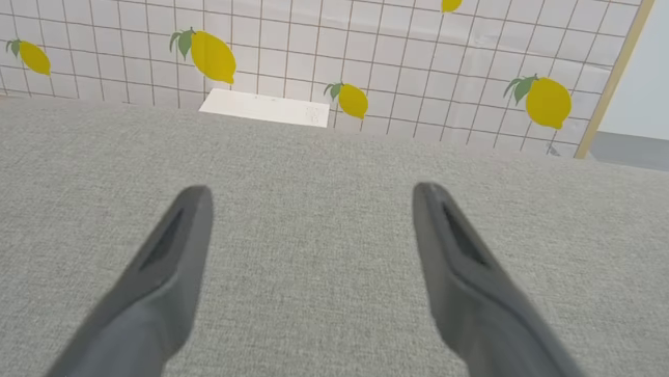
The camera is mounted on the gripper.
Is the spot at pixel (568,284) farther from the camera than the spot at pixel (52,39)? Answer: No
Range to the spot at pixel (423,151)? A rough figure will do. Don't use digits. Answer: Thirty-nine centimetres
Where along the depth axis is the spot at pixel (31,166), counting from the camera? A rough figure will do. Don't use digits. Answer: Thirty-one centimetres
